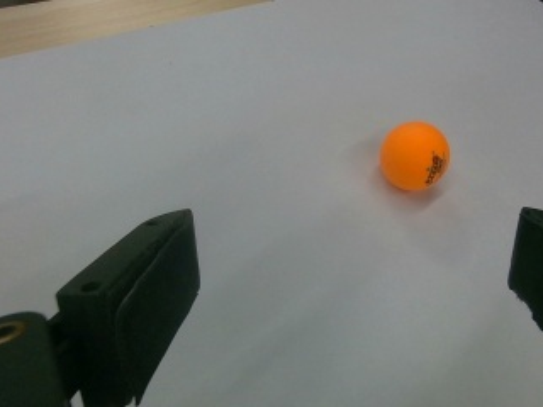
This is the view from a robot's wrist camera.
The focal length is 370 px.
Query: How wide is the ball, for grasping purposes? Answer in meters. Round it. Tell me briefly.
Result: About 0.04 m, judging by the image.
